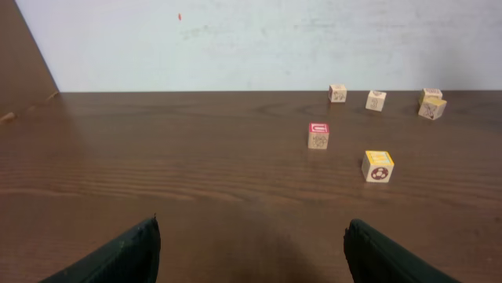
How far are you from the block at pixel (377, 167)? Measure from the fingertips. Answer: About 28.0 cm
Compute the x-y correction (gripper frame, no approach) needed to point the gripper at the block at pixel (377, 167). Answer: 16.0 cm right / 10.0 cm down
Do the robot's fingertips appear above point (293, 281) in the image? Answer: Yes
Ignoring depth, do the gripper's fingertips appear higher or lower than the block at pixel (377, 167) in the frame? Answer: Lower
